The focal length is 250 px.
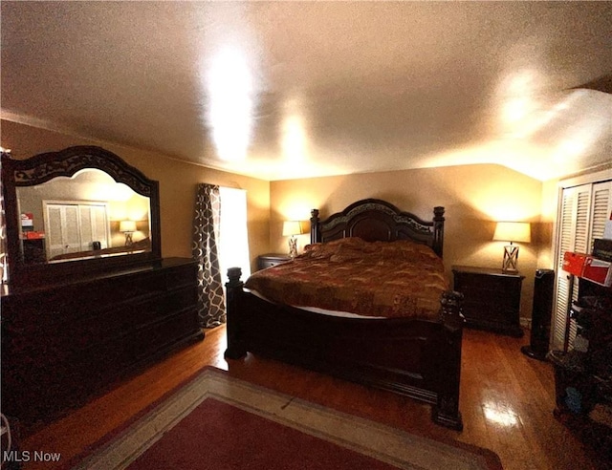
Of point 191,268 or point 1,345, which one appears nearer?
point 1,345

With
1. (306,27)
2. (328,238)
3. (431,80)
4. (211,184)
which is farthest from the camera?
(328,238)

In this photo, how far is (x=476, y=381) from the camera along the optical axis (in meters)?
2.16

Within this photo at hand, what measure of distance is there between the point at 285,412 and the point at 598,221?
2.97m

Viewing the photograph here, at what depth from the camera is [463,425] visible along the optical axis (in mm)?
1718

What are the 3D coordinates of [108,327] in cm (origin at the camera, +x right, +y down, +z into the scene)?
(-167, 78, 210)

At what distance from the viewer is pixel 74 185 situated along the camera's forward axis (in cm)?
221

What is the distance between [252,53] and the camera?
112 centimetres

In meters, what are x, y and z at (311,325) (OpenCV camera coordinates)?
(0.05, 0.81, 2.23)

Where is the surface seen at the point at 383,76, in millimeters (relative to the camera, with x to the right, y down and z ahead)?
(411, -835, 1312)

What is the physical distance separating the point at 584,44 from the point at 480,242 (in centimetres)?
287

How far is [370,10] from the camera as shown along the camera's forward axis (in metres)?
0.88

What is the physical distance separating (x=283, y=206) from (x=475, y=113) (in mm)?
3483

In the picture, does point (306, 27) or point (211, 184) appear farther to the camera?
point (211, 184)

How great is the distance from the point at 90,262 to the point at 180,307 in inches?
37.0

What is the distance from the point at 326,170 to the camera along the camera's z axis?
3.99 metres

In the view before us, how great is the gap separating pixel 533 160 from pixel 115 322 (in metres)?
4.44

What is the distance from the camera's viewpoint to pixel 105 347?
2074mm

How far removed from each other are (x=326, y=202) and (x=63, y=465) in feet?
13.0

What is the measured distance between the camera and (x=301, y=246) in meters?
4.64

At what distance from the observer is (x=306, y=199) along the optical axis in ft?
15.0

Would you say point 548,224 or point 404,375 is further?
point 548,224

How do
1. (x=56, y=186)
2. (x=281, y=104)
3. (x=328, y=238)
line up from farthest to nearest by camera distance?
1. (x=328, y=238)
2. (x=56, y=186)
3. (x=281, y=104)
